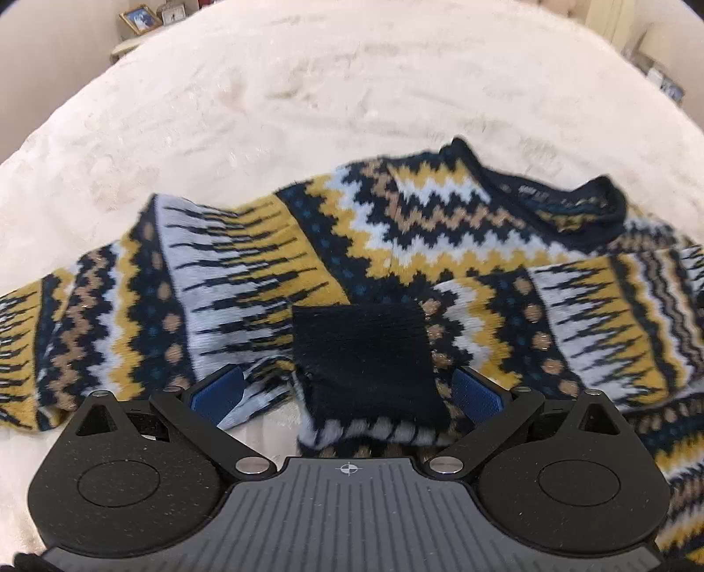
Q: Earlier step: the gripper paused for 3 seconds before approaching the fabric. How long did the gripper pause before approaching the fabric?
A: 3 seconds
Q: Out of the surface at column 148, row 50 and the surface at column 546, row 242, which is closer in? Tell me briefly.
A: The nearer one is the surface at column 546, row 242.
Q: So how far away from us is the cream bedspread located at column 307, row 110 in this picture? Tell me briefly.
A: Its depth is about 10.7 inches.
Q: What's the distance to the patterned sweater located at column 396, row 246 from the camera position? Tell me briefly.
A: Approximately 7.3 inches.
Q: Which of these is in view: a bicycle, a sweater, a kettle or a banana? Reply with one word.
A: Sweater
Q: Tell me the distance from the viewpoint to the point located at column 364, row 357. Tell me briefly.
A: About 5.5 inches from the camera.
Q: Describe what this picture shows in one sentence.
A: A patterned sweater in navy, mustard, white and tan lies partly folded on a cream bed cover, with a dark two-jawed gripper at the bottom of the view.
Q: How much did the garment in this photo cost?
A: The photo can't tell us what it cost.
